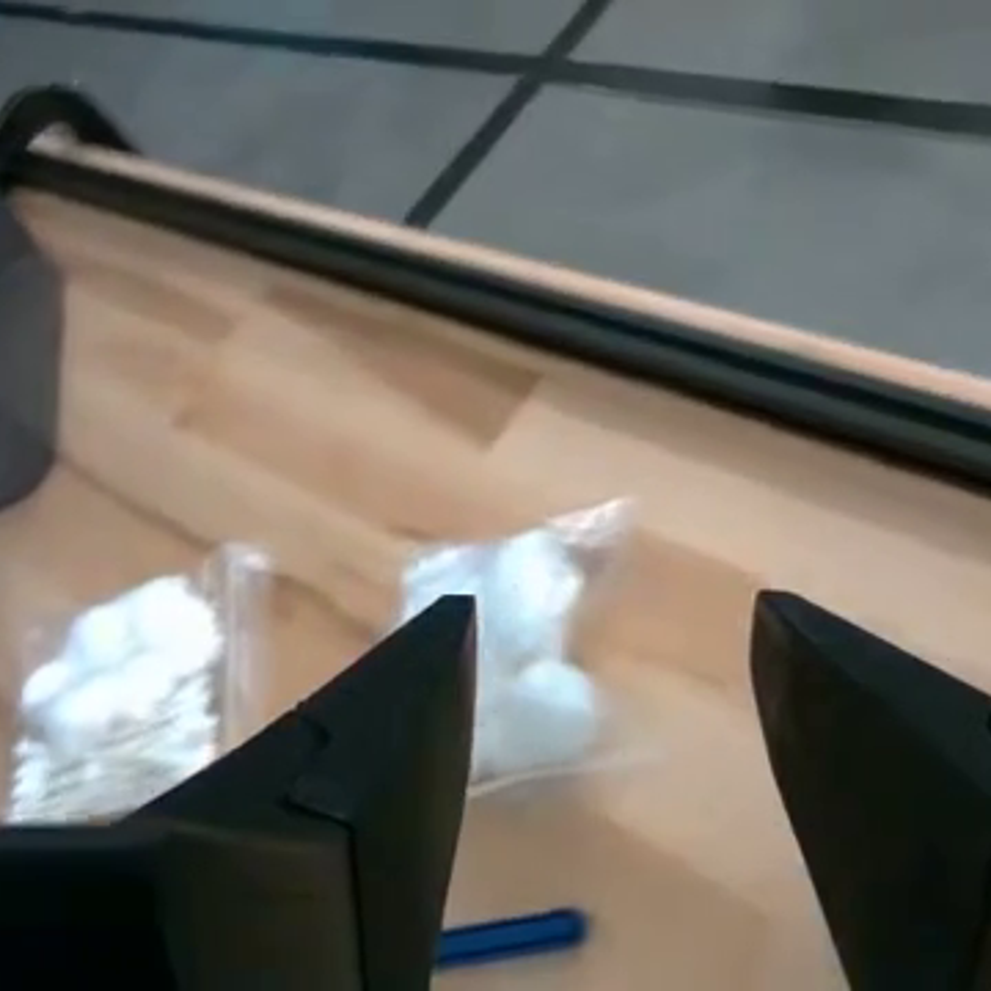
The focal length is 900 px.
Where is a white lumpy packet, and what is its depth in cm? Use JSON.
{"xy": [529, 573], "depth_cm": 27.2}
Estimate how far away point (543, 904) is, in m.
0.26
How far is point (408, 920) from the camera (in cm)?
7.4
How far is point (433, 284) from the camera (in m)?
0.39
